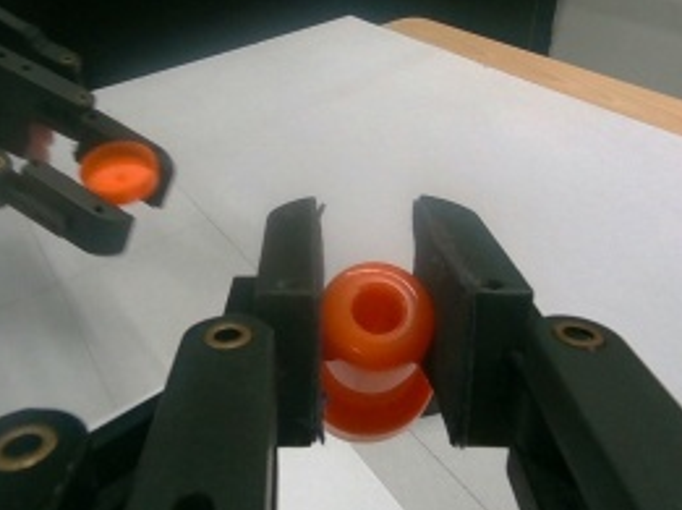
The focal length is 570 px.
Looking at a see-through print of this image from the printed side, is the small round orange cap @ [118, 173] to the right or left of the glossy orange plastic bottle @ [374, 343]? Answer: left
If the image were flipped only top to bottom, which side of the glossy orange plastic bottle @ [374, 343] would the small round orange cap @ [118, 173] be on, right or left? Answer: left
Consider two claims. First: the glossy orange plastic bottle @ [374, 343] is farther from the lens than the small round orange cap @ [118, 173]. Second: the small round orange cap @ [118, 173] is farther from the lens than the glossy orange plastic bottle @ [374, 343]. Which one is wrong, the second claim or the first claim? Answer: the first claim
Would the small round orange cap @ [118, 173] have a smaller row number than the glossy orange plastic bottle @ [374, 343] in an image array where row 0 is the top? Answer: yes
